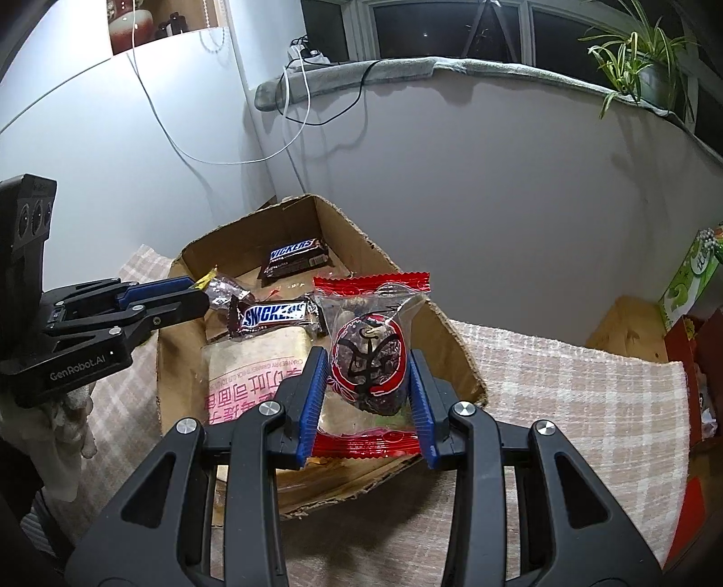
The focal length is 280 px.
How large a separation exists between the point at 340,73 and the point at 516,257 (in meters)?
0.539

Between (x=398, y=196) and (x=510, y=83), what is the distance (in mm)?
347

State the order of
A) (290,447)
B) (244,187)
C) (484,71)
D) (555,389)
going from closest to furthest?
(290,447)
(555,389)
(484,71)
(244,187)

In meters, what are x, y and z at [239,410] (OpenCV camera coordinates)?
(-0.072, 0.073, 0.139)

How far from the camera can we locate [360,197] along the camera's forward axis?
2.083 feet

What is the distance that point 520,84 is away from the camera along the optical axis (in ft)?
1.045

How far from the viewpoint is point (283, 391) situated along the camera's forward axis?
9.0cm

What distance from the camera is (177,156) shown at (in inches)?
17.06

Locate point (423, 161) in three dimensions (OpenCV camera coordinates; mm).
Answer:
(120, -246, 507)

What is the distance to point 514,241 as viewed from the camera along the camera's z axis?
1.751 feet

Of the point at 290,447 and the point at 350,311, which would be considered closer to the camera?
the point at 290,447

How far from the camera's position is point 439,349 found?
154mm

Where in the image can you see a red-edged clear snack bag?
[368, 356]

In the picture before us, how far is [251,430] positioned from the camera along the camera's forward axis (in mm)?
64

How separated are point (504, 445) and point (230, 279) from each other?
9.36 inches

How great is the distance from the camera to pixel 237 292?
0.223 meters

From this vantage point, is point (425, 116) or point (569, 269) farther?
point (569, 269)

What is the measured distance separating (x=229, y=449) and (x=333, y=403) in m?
0.049
